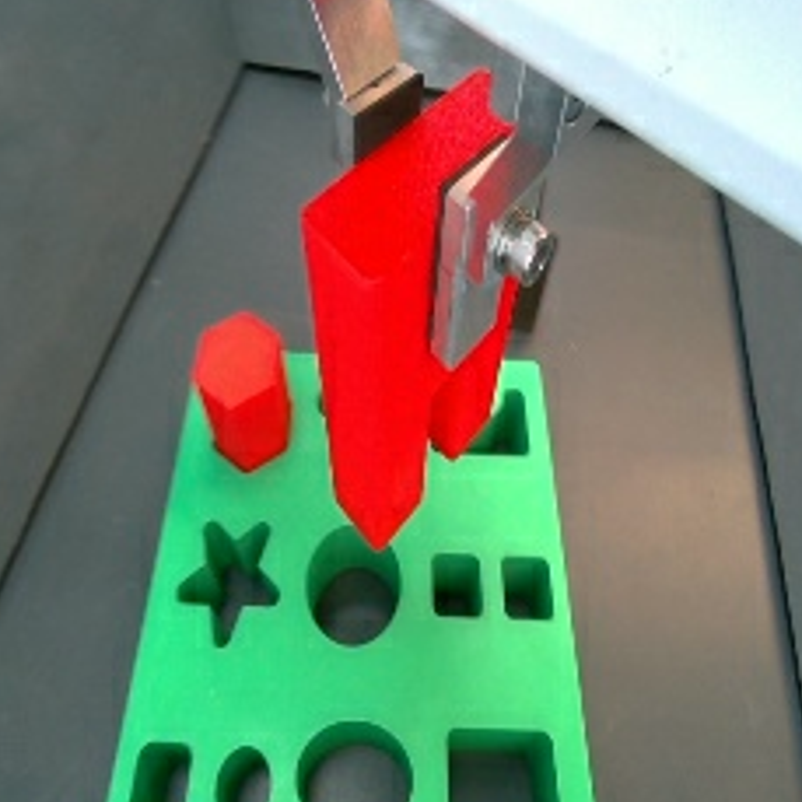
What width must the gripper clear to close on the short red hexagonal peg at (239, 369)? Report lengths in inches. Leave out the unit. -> 1.9
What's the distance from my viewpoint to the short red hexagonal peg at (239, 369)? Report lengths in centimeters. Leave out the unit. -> 30.0
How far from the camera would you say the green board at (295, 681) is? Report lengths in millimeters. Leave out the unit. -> 279
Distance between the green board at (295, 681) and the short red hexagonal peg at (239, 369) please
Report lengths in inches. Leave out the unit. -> 5.0
